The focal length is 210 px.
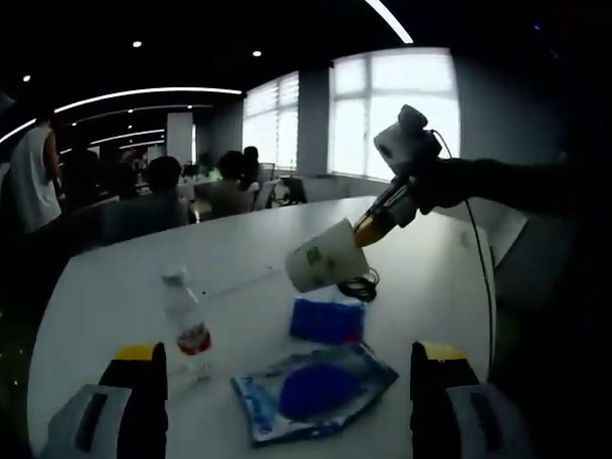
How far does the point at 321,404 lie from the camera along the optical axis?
21.0cm

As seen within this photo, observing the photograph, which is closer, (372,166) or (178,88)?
(372,166)

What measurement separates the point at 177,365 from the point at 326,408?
24.4cm

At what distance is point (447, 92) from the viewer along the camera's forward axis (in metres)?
1.459

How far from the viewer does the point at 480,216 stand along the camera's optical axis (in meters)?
1.488

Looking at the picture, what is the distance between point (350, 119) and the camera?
2.469 metres

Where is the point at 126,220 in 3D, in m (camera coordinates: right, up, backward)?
(-0.944, 0.069, -0.824)

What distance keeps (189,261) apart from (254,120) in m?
4.083

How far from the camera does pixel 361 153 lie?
2.507 metres

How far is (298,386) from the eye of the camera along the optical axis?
0.781ft

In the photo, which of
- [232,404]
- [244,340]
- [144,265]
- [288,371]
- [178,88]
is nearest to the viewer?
[232,404]

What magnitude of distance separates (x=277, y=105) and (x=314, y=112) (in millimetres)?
959

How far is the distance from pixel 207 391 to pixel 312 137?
3130 millimetres

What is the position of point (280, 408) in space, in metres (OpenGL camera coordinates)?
(-0.031, -0.232, -0.203)

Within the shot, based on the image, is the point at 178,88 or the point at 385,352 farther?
the point at 178,88

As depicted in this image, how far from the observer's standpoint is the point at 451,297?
41.0 centimetres

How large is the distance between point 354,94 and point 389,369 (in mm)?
2876

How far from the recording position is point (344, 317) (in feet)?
1.147

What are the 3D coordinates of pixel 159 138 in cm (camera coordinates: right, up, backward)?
(-366.7, 240.5, -408.4)

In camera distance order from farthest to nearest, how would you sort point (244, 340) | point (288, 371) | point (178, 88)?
point (178, 88)
point (244, 340)
point (288, 371)

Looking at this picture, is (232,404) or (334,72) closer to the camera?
(232,404)

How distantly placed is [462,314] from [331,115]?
284.3cm

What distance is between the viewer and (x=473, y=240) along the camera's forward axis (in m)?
0.775
